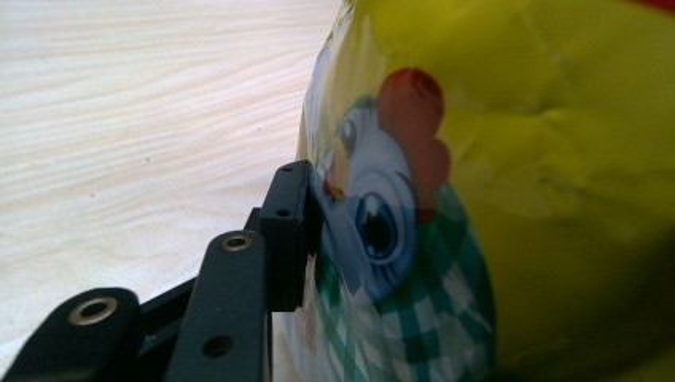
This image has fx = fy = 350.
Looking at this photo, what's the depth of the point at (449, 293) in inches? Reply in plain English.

The scene depth at the point at (449, 293) is 2.2 inches.

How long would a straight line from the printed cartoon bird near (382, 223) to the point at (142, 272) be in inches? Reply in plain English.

The distance from the printed cartoon bird near (382, 223) to the point at (142, 272) is 4.4 inches.

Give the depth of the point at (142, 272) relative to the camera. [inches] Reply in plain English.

In this image, the depth of the point at (142, 272) is roughly 5.3 inches.

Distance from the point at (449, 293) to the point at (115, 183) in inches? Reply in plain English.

The distance from the point at (115, 183) to the point at (449, 293) is 6.3 inches.

